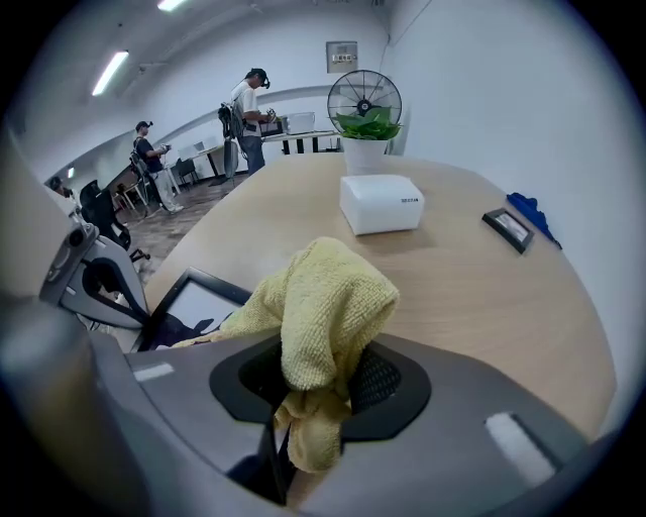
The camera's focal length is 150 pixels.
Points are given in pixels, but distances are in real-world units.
[request] Calculate the distance from the spot at (368, 389) to the spot at (315, 343). No need to be exact.
[reply] 0.04 metres
[request] farther from camera: the spot at (368, 389) or the spot at (404, 286)?
[reply] The spot at (404, 286)
[request] For this image, determine the depth of the spot at (201, 295). No need to be exact.
[reply] 0.14 metres
[request] Tell me by how much the spot at (429, 186) is farther from the camera than the spot at (315, 343). No need to be exact.
[reply] 0.27 metres
[request] For the spot at (277, 159) and the spot at (345, 345), which is farther from the camera?
[reply] The spot at (277, 159)
